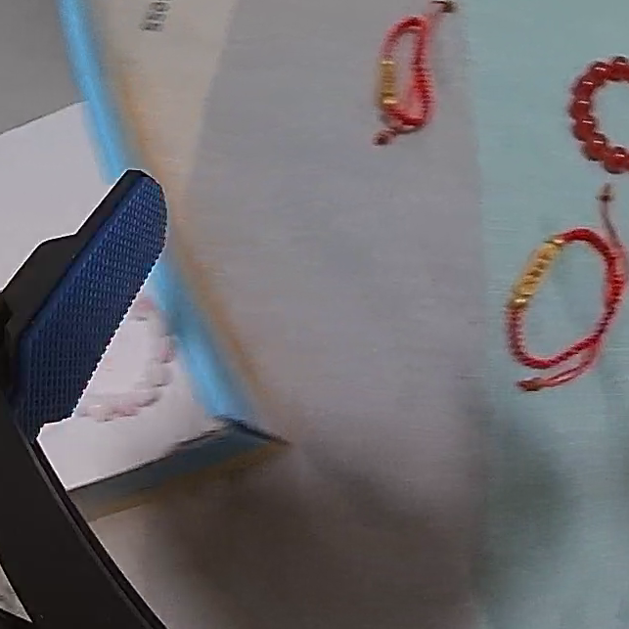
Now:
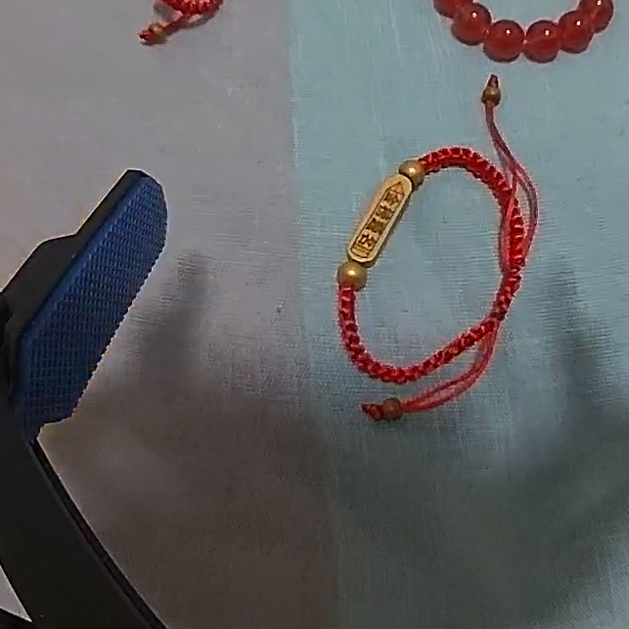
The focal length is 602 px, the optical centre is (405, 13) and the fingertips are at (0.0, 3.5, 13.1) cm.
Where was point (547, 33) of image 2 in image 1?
out of view
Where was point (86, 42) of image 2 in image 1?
[324, 138]
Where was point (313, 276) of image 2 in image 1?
[493, 304]
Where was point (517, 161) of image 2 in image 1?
[619, 240]
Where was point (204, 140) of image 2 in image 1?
[421, 214]
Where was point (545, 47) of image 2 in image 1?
out of view
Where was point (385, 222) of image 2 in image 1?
[541, 271]
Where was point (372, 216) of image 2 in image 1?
[533, 267]
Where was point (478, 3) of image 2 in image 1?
[600, 133]
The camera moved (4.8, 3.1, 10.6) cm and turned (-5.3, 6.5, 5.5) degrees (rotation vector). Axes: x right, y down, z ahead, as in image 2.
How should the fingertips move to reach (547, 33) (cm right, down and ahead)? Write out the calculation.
Match in image 1: out of view, so can't triangulate
Depth by eye ≈ 20.7 cm
Right of the camera = (x − centre x) × depth / focal length = (547 − 405) × 20.7 / 602 = 4.9 cm
Down from the camera = (y − centre y) × depth / focal length = (33 − 13) × 20.7 / 602 = 0.7 cm
Offset = (right, down, depth) − fingertips = (4.9, 0.7, 20.7) − (0.0, 3.5, 13.1) = (4.9, -2.8, 7.6) cm
Between the fingers? no
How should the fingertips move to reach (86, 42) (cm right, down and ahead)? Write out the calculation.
Match in image 1: (324, 138)
Lens distortion: too large to triangulate
Depth by eye ≈ 20.2 cm
Right of the camera ≈ -11.9 cm
Down from the camera ≈ 1.1 cm
Offset = (right, down, depth) − fingertips = (-11.9, 1.1, 20.2) − (0.0, 3.5, 13.1) = (-11.9, -2.4, 7.1) cm
Between the fingers? no
